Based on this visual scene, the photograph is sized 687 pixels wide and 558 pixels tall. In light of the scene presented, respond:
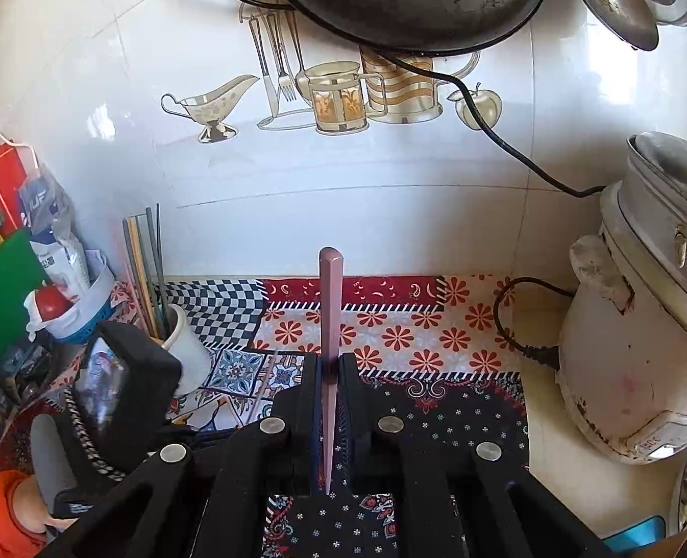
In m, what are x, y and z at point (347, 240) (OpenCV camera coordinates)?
(0.005, -0.048, 0.385)

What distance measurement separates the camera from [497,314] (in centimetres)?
33.6

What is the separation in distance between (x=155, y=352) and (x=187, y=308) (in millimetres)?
395

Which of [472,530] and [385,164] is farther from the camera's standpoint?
[385,164]

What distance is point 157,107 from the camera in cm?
29.3

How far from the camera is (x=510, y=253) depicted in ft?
1.142

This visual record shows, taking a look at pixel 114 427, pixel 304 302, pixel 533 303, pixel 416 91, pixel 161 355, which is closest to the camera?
pixel 114 427

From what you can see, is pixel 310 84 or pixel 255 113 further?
pixel 255 113

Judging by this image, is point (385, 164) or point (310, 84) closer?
point (310, 84)

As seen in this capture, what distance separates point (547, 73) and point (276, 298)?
448 millimetres

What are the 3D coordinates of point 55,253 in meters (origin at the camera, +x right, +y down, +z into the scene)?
(-0.459, -0.044, 0.346)

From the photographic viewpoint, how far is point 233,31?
229mm

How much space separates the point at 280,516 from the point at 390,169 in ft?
1.209

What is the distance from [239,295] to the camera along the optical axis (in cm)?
46.8

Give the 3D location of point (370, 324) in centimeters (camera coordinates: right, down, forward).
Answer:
(3.5, 5.9, 41.0)

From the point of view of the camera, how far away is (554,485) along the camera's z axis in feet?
0.680

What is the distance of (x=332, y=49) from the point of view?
23.7cm

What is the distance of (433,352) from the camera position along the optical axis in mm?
362

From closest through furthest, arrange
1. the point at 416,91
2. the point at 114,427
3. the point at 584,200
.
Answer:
the point at 114,427
the point at 416,91
the point at 584,200

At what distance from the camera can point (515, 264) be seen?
356mm

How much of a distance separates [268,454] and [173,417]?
354 mm

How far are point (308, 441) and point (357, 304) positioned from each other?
35.6 cm

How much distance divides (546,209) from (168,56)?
46.1 cm
